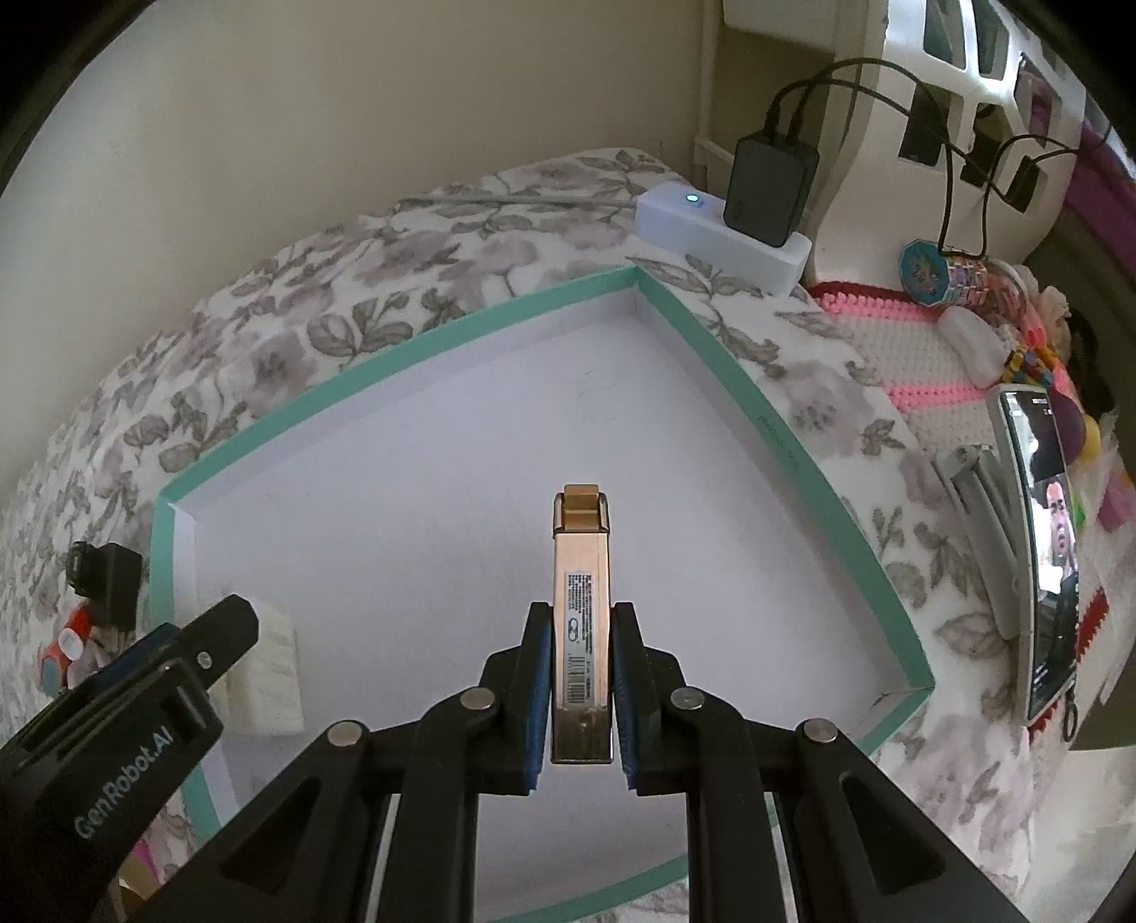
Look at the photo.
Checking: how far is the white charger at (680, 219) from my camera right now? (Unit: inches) 9.1 in from the camera.
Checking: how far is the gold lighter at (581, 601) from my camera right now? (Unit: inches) 4.5 in from the camera.
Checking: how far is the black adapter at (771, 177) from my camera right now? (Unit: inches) 6.8 in from the camera.
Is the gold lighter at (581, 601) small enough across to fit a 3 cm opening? yes
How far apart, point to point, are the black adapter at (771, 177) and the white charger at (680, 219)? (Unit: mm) That's roughly 72 mm.
